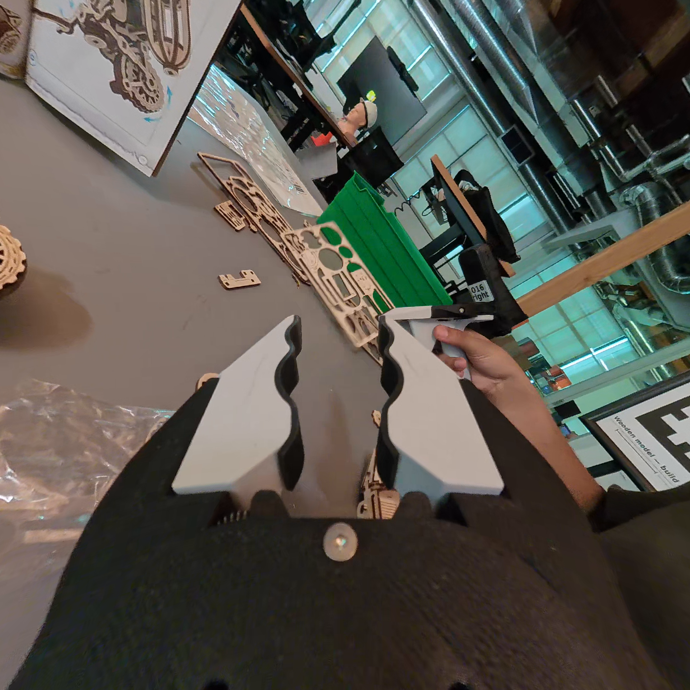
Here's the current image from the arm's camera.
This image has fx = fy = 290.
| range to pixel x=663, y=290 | 3.23 meters |
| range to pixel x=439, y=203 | 1.79 meters |
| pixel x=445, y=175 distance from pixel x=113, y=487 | 1.80 meters |
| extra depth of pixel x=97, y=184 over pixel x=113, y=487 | 0.12 meters |
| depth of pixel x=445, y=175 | 1.51 meters |
